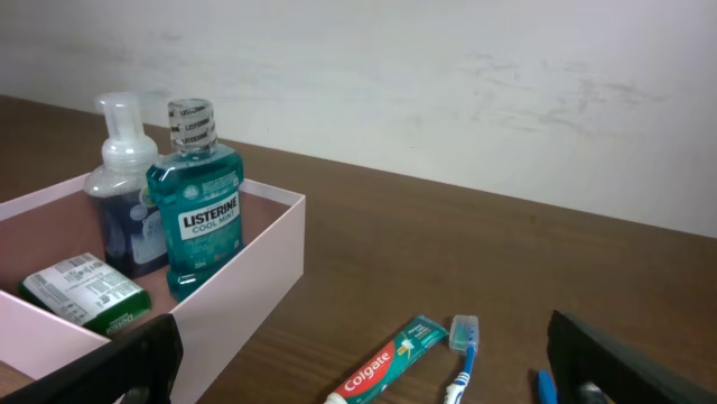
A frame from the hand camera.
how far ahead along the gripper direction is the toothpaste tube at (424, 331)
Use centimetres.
16.5

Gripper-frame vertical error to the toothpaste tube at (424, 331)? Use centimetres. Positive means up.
-16.0

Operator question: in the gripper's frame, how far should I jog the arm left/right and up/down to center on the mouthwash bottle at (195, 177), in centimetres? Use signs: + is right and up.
[-12.3, -2.8]

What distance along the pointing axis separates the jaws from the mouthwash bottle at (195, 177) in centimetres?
18.6

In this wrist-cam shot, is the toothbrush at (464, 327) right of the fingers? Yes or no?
Yes

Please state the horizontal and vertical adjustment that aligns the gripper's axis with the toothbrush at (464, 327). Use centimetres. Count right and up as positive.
[9.5, -16.2]

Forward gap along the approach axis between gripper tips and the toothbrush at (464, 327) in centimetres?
17.2

